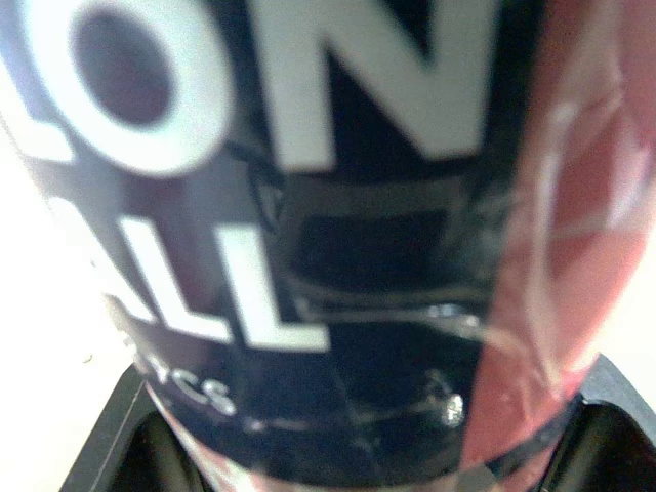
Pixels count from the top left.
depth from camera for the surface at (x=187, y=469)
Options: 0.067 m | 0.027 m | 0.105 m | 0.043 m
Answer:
0.067 m
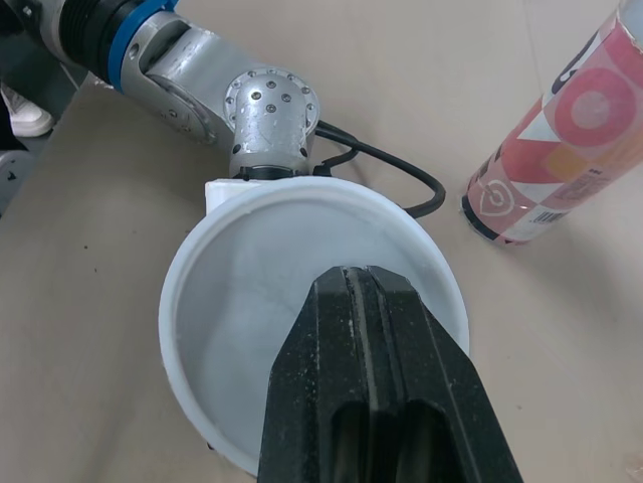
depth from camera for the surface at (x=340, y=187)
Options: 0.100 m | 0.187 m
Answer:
0.100 m
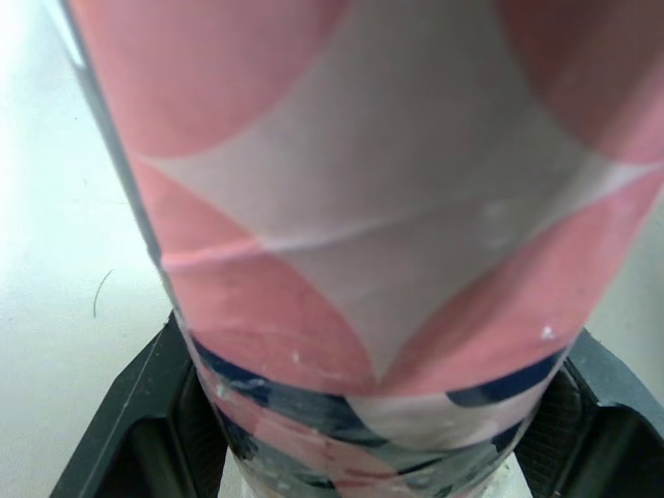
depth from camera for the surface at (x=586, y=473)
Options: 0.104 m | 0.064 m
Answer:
0.064 m
